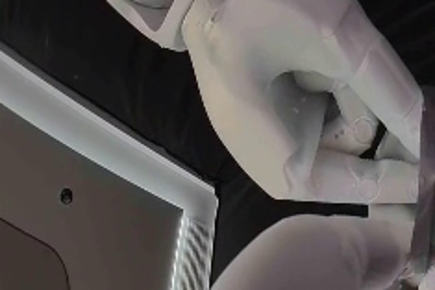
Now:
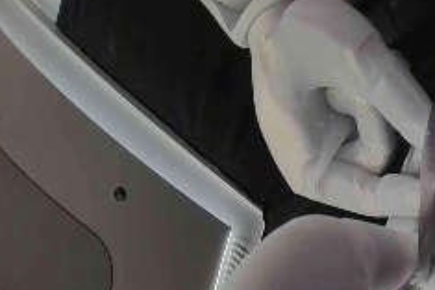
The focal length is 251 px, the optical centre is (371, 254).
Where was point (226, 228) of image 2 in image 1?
[179, 211]
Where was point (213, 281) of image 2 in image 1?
[170, 268]
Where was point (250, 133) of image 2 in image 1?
[195, 110]
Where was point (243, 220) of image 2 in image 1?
[195, 200]
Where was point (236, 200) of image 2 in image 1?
[185, 180]
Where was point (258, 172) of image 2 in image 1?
[206, 148]
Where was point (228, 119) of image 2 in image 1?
[171, 96]
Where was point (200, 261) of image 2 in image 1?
[155, 250]
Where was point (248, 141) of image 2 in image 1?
[193, 116]
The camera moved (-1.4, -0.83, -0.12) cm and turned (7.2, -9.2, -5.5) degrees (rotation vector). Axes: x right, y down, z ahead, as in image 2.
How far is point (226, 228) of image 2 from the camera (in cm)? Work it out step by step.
In image 1: (179, 211)
Lens distortion: too large to triangulate
Depth ≈ 131.3 cm
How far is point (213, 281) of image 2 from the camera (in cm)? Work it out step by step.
In image 1: (170, 268)
Lens distortion: too large to triangulate
Depth ≈ 118.8 cm
